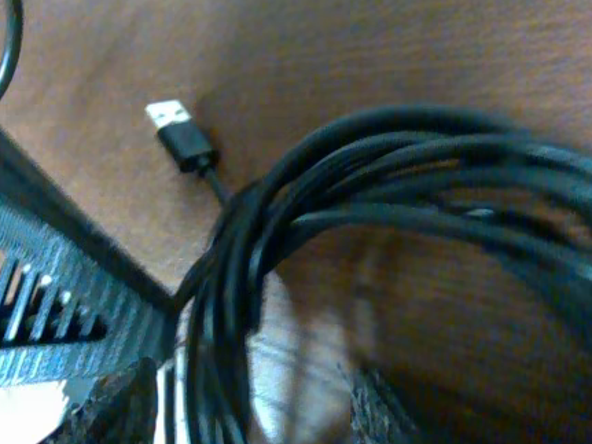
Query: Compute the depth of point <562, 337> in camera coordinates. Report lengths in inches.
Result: The depth is 3.4 in.
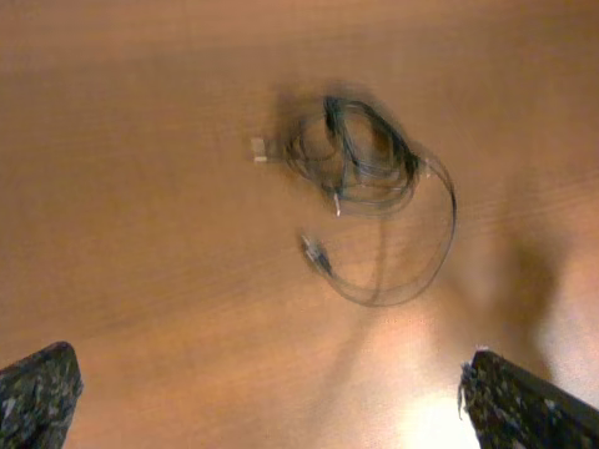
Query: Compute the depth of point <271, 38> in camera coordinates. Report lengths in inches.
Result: The depth is 17.6 in.
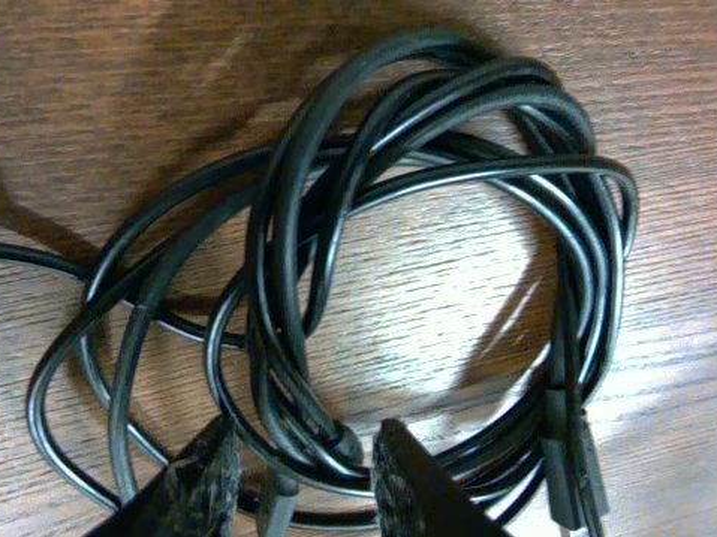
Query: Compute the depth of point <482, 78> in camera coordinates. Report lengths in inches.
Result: The depth is 3.4 in.
